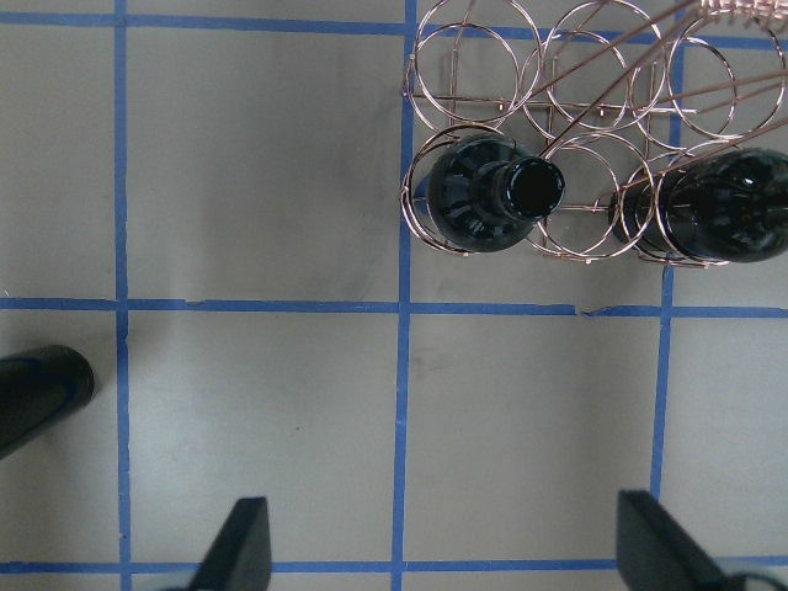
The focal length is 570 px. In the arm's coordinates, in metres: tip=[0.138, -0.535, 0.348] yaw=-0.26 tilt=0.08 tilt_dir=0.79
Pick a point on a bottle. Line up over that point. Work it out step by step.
Bottle: pixel (490, 190)
Going straight down, the gripper lands at: (396, 352)
Offset right in the image ≈ 0.039 m
Offset up in the image ≈ 0.107 m
Image right, in the arm's axes = (cos(yaw), sin(yaw)) = (cos(-0.26), sin(-0.26)) = (0.966, -0.257)
Image up, in the arm's axes = (-sin(yaw), cos(yaw)) = (0.257, 0.966)
Move = offset right · image right + offset up · image up = 0.039 · (0.966, -0.257) + 0.107 · (0.257, 0.966) = (0.065, 0.093) m
New position = tip + move = (0.138, -0.535) + (0.065, 0.093) = (0.203, -0.442) m
Length of the move = √(0.065² + 0.093²) = 0.113 m
Lined up before moving (within 0.02 m)? 0.113 ≥ 0.02, so no
